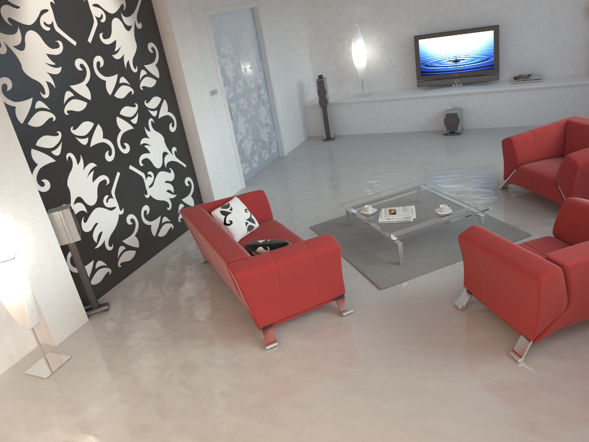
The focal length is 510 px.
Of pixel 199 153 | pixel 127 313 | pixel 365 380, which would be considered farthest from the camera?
pixel 199 153

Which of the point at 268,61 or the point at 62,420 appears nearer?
the point at 62,420

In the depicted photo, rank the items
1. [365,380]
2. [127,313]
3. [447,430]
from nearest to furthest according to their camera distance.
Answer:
[447,430] < [365,380] < [127,313]

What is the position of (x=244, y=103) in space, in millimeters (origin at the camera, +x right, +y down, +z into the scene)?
(-776, -1825, 7952)

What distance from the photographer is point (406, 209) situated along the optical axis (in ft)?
17.3

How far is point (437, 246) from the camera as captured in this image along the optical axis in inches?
202

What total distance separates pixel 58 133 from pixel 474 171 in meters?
5.06

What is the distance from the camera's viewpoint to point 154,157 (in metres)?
6.01

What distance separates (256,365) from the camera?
3.91 meters

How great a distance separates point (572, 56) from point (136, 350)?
7843 mm

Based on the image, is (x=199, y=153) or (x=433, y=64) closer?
(x=199, y=153)

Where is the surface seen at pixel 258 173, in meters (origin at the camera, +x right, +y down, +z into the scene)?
(-0.59, -0.78, 8.33)

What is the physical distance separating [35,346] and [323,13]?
294 inches

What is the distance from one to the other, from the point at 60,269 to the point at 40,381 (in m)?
0.99

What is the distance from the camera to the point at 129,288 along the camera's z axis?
5420mm

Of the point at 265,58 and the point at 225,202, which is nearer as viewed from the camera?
the point at 225,202

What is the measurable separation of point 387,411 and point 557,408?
101 centimetres

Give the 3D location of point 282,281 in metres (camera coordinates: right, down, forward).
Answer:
(-0.09, 0.48, 4.04)

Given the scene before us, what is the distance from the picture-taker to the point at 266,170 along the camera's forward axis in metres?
8.42

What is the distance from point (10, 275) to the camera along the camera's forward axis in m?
3.92

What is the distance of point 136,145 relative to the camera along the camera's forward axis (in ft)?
18.8

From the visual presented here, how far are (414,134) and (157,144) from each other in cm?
471

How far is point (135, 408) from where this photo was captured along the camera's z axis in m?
3.69
